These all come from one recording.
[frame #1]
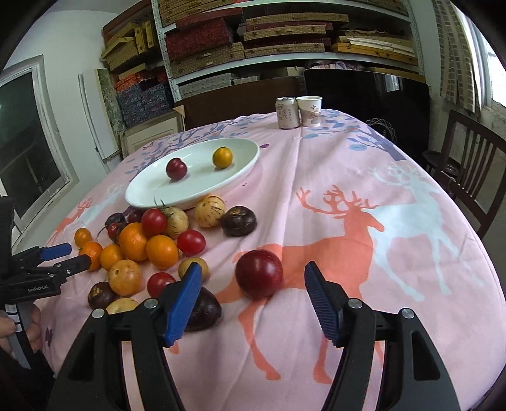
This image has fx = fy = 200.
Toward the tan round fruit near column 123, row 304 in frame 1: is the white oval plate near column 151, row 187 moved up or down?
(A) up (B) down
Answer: (B) down
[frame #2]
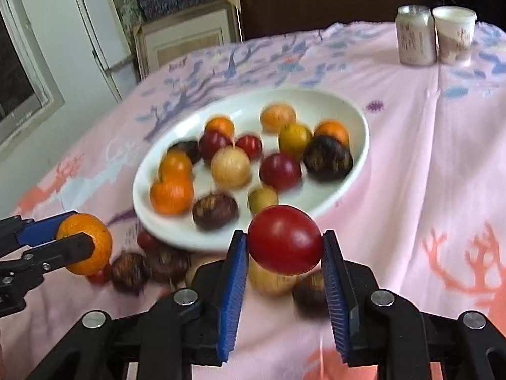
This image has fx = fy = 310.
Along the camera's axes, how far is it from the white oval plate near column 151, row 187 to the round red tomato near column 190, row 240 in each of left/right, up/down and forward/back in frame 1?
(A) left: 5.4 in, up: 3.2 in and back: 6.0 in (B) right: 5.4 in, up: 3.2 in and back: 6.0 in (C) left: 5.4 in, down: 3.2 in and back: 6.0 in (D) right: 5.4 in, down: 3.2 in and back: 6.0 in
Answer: (D) right: 5.4 in, down: 3.2 in and back: 6.0 in
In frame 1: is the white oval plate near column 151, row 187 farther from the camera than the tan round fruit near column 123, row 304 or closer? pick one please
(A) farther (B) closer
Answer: (A) farther
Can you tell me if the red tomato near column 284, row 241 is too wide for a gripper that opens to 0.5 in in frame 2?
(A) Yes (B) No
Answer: (A) Yes
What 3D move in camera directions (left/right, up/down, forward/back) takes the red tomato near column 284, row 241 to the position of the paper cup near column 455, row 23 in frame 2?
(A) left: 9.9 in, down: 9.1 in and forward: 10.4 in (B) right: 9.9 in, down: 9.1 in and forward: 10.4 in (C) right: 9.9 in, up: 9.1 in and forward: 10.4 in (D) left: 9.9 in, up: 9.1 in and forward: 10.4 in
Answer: (C) right: 9.9 in, up: 9.1 in and forward: 10.4 in
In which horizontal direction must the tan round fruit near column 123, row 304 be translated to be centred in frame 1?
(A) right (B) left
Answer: (A) right
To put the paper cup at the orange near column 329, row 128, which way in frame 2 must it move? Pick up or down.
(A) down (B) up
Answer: (A) down
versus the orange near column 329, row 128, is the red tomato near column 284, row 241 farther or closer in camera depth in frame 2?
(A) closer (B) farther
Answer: (A) closer
